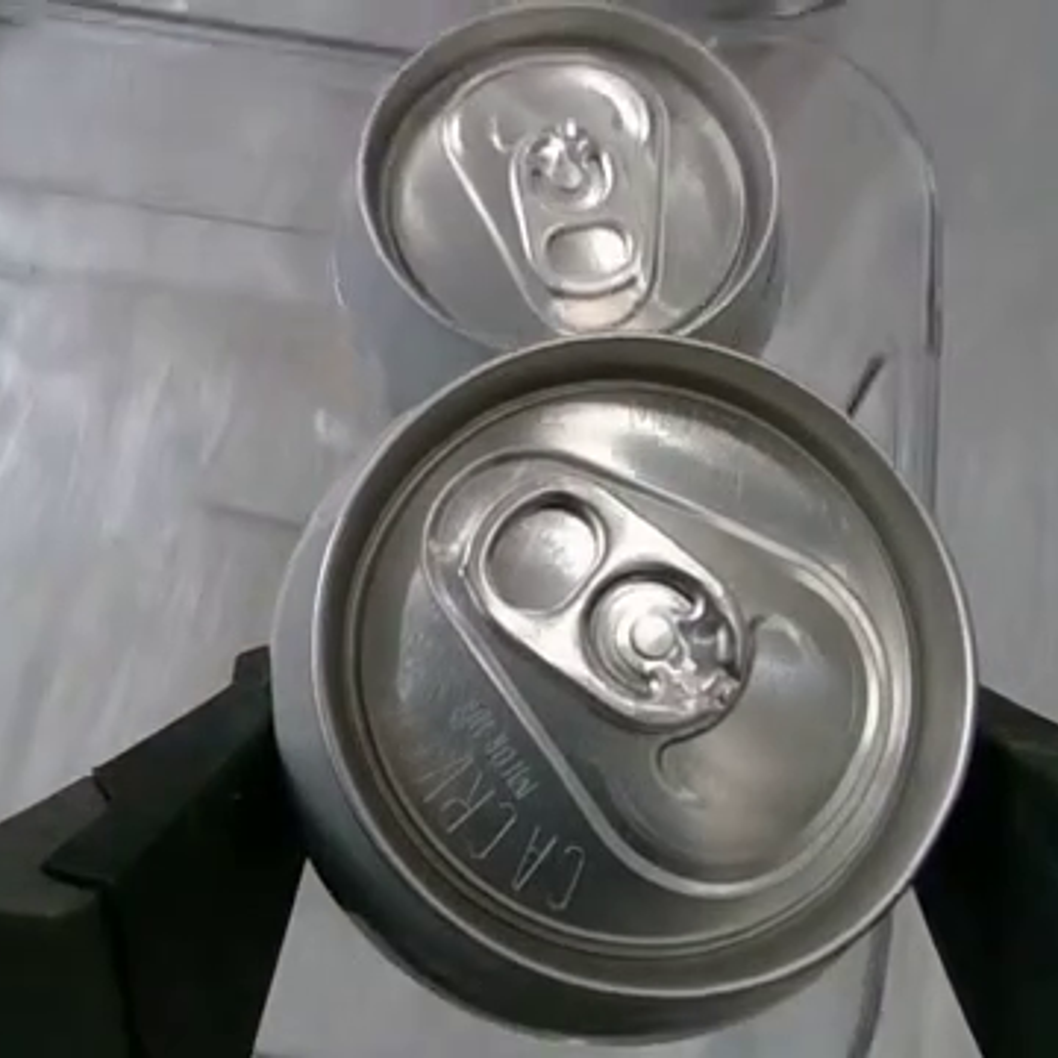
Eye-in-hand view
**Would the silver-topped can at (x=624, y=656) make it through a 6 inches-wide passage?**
yes

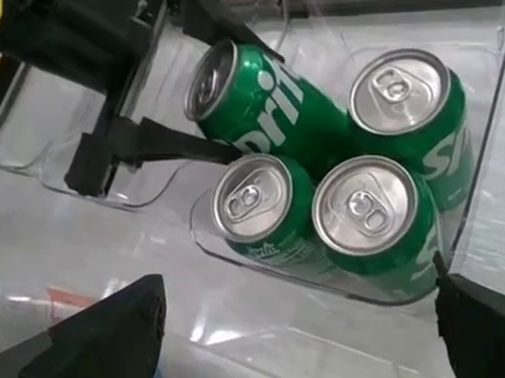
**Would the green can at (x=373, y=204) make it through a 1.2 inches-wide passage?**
no

